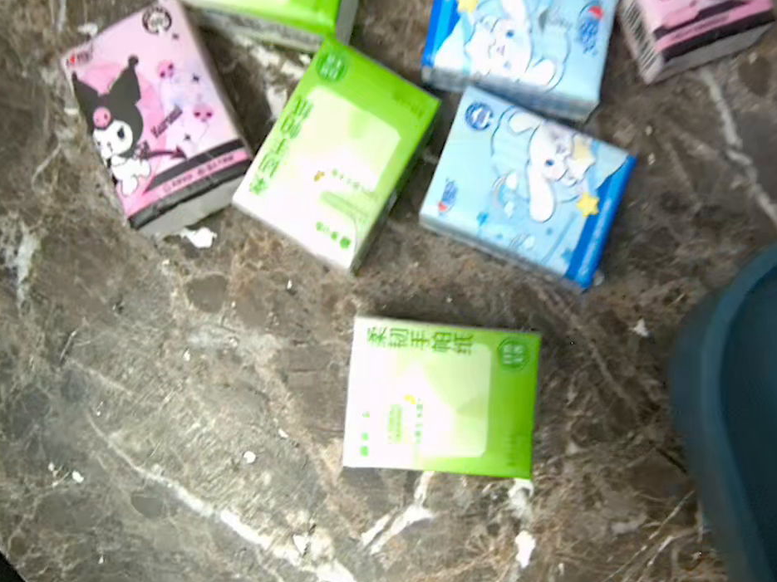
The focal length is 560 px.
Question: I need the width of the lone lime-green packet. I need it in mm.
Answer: 72 millimeters

